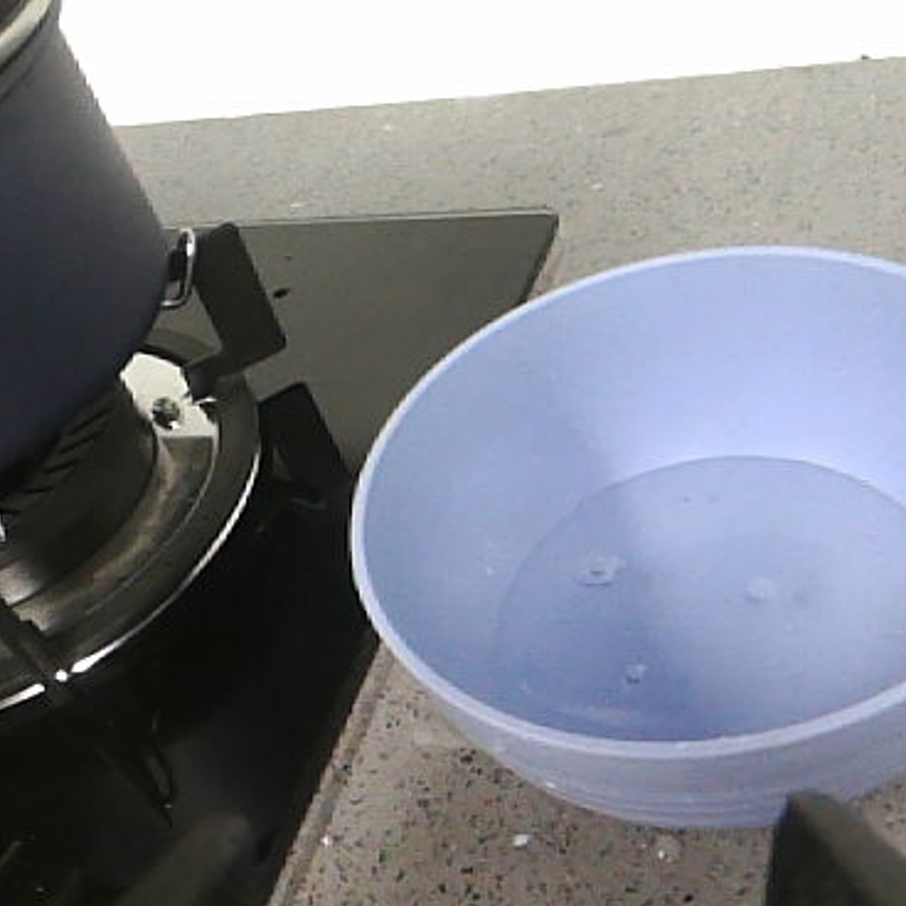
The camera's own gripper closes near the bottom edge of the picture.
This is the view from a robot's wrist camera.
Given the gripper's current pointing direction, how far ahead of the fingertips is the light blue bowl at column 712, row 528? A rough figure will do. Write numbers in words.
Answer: Twenty centimetres
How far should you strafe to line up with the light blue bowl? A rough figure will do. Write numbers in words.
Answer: Right by five centimetres
